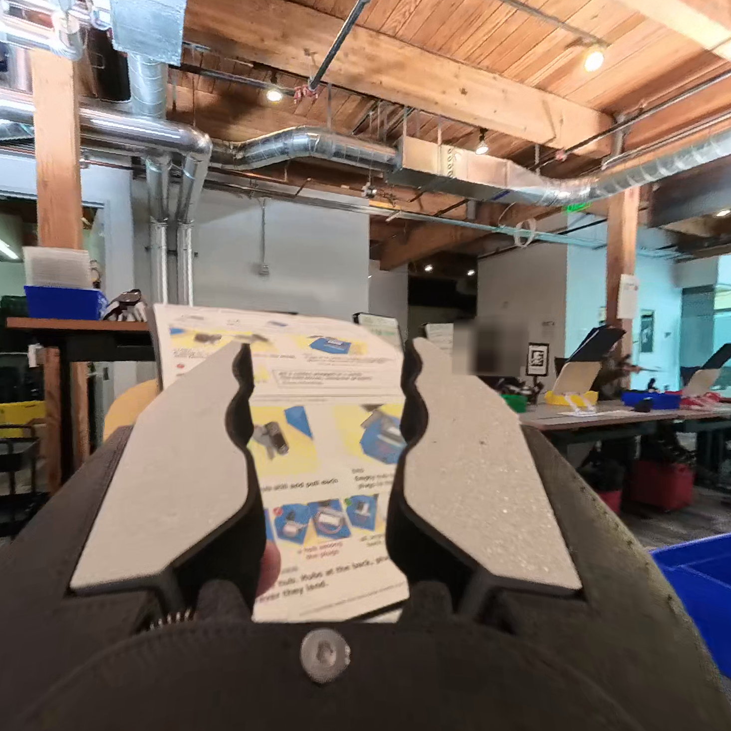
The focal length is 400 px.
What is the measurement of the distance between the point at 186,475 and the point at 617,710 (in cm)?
7.1

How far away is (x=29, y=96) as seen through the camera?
212.1 centimetres

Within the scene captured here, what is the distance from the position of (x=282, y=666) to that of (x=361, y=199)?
212.44 inches

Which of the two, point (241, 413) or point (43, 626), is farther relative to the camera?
point (241, 413)

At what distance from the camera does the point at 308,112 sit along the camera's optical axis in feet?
12.989

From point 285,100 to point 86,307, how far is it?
3.340 m

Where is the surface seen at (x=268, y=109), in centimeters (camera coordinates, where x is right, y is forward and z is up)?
(-96.0, 383.6, 243.7)

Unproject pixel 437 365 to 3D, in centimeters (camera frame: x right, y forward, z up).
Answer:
(1.9, 11.3, 0.0)

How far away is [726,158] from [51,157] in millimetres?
5243

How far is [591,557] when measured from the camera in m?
0.066

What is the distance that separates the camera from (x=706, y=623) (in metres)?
0.467

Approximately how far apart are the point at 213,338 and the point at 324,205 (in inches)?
187.02

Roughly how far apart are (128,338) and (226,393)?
1475mm

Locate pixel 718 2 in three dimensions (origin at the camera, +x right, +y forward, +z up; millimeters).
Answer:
(2075, 2690, 2158)

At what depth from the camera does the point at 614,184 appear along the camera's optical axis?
405.1 centimetres

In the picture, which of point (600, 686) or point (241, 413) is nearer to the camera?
point (600, 686)

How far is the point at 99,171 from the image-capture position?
3211 millimetres

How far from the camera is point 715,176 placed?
396.4cm

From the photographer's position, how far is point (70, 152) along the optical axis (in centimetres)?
205.4

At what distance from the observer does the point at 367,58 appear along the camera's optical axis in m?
2.988
